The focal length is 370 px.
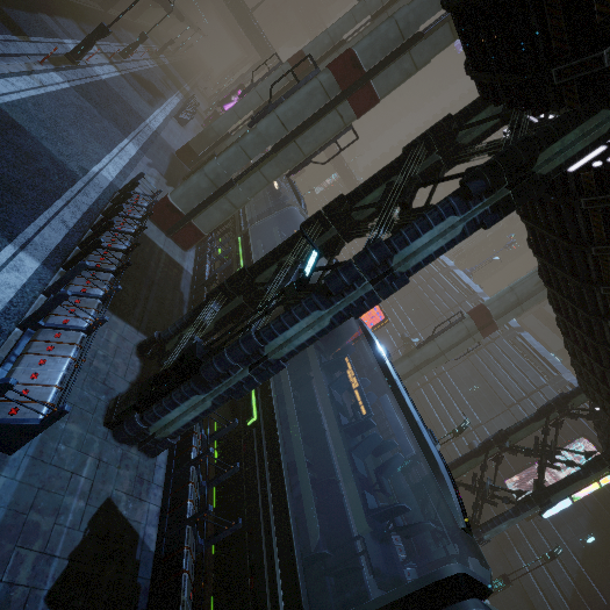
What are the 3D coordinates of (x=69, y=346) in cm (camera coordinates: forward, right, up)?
(750, -451, -77)

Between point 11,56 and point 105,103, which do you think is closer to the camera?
point 11,56

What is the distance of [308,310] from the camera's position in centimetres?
703

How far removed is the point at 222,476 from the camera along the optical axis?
8759mm

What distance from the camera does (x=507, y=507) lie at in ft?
85.8

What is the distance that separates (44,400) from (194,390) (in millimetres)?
2391

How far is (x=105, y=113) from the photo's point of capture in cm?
1795

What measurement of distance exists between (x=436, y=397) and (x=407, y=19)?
1167 inches

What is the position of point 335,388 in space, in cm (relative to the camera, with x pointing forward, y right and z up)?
(1002, 83, -219)

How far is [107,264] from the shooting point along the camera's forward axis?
10.1 metres

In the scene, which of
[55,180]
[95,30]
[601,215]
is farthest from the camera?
[95,30]

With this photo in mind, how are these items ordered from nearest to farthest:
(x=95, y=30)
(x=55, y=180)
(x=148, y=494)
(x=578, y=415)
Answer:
(x=148, y=494) < (x=55, y=180) < (x=578, y=415) < (x=95, y=30)

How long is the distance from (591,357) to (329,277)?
9.69 meters

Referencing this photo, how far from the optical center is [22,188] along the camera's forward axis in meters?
10.0

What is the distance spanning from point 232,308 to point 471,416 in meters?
28.1

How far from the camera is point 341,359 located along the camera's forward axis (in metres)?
9.83

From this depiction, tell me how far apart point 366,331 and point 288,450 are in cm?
402

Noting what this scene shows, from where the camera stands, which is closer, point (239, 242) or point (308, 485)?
point (308, 485)

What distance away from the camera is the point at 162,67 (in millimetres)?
39089

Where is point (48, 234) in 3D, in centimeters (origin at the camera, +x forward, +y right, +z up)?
(986, -658, 186)

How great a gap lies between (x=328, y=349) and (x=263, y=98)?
1734 centimetres

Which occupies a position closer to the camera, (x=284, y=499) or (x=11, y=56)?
(x=284, y=499)

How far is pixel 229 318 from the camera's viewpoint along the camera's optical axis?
995 centimetres
